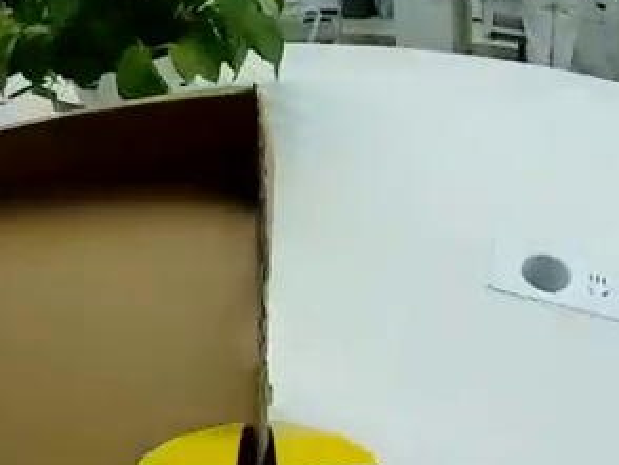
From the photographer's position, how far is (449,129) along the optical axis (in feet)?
1.664

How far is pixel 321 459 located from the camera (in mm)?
87

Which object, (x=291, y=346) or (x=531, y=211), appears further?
(x=531, y=211)

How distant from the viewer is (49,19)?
1.167ft

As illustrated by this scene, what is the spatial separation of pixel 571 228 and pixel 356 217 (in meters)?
0.195

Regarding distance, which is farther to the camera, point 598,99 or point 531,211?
point 598,99

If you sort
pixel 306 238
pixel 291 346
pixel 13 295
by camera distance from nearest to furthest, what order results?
pixel 13 295
pixel 291 346
pixel 306 238

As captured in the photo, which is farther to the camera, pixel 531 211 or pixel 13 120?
pixel 13 120

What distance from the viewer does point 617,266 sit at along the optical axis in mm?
299

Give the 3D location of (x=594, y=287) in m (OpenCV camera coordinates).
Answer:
(0.219, 0.041, 0.287)

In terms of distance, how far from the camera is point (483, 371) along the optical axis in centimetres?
24.7

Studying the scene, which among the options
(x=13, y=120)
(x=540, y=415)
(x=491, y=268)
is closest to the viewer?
(x=540, y=415)

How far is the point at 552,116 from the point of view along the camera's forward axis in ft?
1.726

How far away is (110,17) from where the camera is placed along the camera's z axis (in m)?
0.348

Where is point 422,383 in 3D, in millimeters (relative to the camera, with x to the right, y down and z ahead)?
(68, 89, 246)

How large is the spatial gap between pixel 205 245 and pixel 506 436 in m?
0.190

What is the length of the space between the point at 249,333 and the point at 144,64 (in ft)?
0.988

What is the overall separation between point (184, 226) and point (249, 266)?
1.36 inches

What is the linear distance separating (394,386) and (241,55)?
0.403 metres

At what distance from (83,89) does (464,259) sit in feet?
1.343

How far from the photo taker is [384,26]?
3969 mm

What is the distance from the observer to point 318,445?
0.094 metres

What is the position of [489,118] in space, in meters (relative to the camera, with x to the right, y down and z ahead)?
(0.234, -0.144, 0.526)
